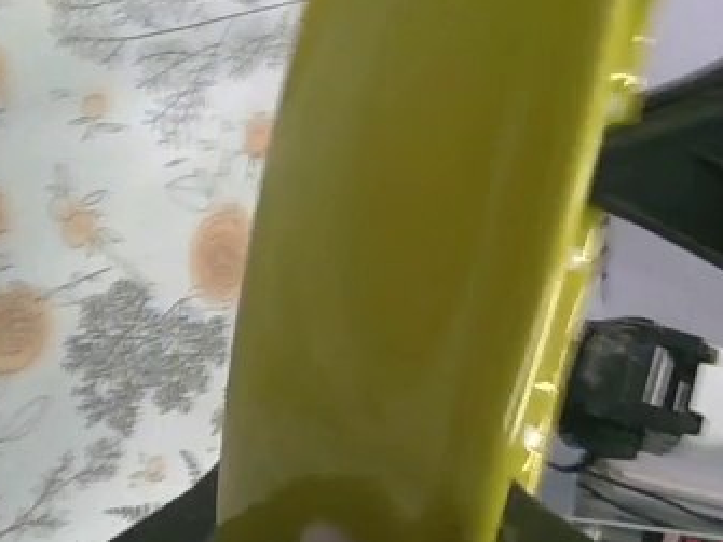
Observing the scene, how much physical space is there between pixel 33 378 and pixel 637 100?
20.7cm

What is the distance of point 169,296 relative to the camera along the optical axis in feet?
1.094

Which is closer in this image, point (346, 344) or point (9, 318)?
point (346, 344)

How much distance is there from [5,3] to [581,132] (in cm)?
24.3

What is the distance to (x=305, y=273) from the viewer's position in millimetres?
73

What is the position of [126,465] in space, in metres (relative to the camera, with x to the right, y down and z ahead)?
(-0.090, 0.075, 0.321)

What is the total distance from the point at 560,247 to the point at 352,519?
1.20 inches

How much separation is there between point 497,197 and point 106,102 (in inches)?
10.16

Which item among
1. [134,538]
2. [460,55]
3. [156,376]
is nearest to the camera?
[460,55]

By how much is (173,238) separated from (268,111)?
0.078 meters

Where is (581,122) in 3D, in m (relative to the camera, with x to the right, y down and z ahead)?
(0.017, -0.012, 0.067)

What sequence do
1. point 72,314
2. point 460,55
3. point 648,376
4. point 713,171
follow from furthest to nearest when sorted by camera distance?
point 648,376 > point 72,314 > point 713,171 > point 460,55

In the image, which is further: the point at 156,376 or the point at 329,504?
the point at 156,376

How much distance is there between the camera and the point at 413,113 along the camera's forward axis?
0.069m

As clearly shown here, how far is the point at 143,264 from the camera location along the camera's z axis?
1.052 feet

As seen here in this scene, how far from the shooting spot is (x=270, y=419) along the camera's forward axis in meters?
0.077

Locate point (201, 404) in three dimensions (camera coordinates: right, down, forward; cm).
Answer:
(-6.7, 5.7, 35.6)

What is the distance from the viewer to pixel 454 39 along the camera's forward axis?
2.65 inches

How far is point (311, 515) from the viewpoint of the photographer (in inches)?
3.04

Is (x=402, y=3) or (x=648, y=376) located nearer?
(x=402, y=3)

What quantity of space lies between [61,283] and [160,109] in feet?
0.253

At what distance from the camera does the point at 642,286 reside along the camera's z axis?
840mm

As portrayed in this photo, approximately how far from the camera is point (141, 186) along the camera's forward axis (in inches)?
12.45
